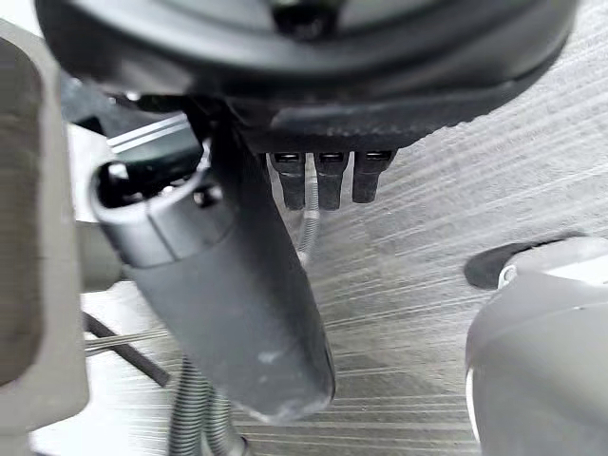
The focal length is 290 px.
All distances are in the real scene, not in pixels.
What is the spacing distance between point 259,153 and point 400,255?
582mm

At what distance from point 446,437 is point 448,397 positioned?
0.270 feet

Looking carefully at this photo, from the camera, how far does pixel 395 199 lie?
63.4cm

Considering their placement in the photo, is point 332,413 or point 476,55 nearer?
point 476,55

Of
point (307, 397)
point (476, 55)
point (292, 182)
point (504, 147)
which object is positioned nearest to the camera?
point (476, 55)

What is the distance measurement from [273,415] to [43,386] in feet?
0.758

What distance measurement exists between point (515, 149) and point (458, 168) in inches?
3.83

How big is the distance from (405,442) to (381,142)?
0.736 metres

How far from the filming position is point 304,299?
0.265 feet

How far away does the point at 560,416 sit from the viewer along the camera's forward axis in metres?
0.165

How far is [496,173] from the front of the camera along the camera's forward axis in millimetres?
538

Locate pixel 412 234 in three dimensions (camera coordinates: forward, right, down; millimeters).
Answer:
(614, 226, 7)

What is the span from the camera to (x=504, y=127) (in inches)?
21.01

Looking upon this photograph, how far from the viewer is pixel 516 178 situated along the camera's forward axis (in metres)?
0.522

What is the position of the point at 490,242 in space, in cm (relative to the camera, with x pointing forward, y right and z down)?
(53.9, 34.6, 2.2)

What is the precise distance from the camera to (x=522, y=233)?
1.689 ft

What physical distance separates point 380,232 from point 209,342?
614 millimetres

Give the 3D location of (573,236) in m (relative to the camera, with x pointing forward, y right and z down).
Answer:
(0.478, 0.450, 0.009)

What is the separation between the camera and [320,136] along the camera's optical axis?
8.3cm

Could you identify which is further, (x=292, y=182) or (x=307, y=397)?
(x=292, y=182)

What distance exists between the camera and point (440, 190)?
0.587 meters

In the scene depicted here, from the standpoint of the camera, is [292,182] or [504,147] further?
[504,147]

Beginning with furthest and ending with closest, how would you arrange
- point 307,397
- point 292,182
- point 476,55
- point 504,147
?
point 504,147
point 292,182
point 307,397
point 476,55
